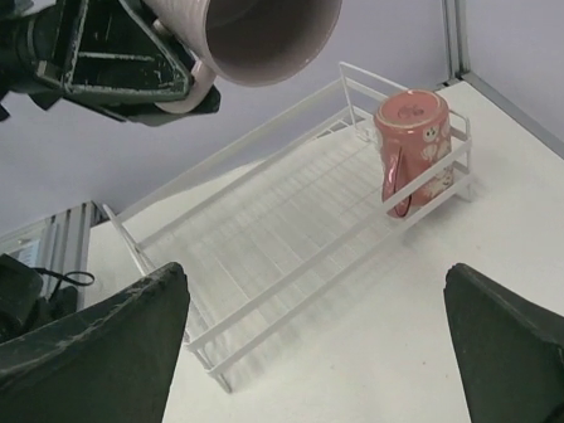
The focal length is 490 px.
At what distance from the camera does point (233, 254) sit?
70.5 cm

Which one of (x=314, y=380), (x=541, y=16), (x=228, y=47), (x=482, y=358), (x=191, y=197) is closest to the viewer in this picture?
(x=482, y=358)

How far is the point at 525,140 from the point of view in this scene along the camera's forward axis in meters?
0.697

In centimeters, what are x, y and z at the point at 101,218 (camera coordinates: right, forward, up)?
(-32.4, 91.1, -1.3)

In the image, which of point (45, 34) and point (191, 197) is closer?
point (45, 34)

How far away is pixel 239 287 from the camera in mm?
656

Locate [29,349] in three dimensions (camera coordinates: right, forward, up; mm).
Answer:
(-42, 85, -23)

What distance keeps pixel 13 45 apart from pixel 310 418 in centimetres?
41.2

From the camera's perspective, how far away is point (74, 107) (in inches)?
31.80

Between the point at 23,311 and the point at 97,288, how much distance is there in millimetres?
146

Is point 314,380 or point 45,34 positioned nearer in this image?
point 45,34

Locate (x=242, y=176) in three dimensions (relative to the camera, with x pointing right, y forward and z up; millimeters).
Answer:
(-63, 811, 57)

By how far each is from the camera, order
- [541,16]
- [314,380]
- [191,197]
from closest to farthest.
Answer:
[314,380] → [541,16] → [191,197]

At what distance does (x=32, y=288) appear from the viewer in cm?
61.8

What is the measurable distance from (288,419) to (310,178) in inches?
15.28

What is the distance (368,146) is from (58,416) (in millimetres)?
750

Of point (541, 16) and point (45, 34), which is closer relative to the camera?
point (45, 34)

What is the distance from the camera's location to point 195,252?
73.4cm

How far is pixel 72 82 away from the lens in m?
0.302

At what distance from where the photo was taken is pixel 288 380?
534 millimetres

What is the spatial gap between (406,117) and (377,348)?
0.258m

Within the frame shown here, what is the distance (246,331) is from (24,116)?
505 mm

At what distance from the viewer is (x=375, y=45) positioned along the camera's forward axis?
0.855 metres
